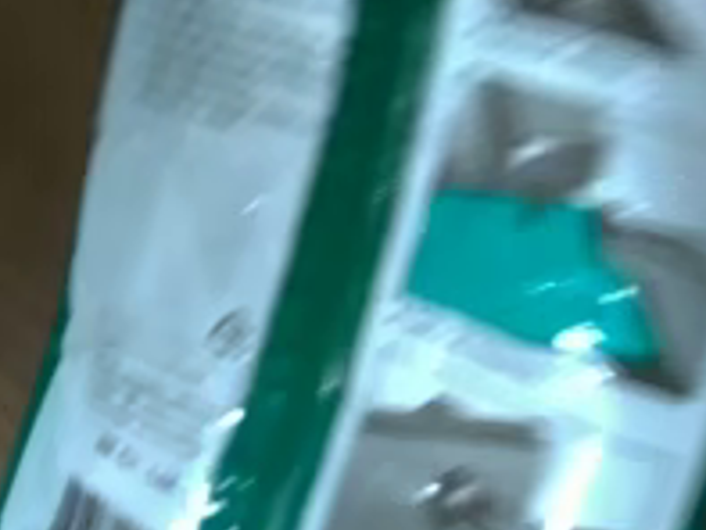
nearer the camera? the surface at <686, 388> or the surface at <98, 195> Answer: The surface at <686, 388>
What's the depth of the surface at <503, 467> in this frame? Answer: 7 inches
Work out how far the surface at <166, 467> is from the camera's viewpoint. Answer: 9 inches
